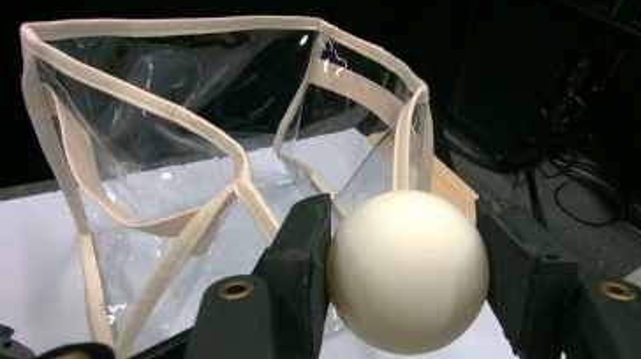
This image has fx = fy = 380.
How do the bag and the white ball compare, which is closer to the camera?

The white ball.

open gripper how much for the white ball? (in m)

0.038 m.

